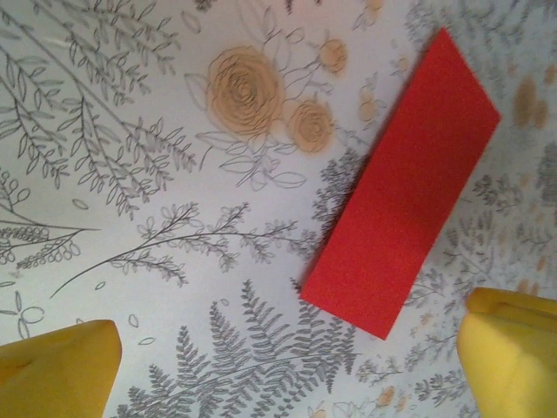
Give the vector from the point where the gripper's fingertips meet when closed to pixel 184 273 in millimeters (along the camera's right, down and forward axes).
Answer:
(-46, -5, 61)

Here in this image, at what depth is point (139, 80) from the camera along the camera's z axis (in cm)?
13.1

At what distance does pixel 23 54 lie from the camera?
0.110 metres

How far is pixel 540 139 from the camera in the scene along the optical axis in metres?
0.348

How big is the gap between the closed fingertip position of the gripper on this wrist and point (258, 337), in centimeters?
10.0

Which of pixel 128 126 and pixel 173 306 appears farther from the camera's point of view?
pixel 173 306

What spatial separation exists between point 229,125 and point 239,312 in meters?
0.094

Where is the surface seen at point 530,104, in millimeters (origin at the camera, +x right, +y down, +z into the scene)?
(237, -100, 320)

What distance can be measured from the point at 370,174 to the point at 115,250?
14.6 centimetres

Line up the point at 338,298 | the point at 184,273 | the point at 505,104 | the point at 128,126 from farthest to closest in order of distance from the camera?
the point at 505,104 → the point at 338,298 → the point at 184,273 → the point at 128,126

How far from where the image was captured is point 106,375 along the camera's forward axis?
0.089 metres

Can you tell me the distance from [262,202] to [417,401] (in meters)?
0.254

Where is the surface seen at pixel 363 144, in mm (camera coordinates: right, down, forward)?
(49, -39, 205)

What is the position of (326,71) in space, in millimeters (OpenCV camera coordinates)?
(24, -73, 180)

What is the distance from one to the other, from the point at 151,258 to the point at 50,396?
7.9cm

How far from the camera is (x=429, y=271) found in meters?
0.272

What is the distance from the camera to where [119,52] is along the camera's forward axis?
0.125 metres

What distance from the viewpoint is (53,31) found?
0.114 m

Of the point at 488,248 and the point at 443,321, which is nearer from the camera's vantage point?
the point at 443,321

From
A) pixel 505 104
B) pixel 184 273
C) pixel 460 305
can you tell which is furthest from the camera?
pixel 460 305

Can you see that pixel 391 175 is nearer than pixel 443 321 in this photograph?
Yes

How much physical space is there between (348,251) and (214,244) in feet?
0.287

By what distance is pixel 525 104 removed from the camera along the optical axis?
0.314m

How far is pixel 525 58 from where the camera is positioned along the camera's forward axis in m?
0.298

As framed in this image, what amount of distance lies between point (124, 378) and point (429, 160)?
22.5cm

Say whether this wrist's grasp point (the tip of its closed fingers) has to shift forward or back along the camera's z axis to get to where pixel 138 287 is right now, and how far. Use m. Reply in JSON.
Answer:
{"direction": "forward", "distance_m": 0.051}

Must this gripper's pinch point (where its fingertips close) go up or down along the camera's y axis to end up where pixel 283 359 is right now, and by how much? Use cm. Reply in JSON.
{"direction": "down", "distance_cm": 5.4}
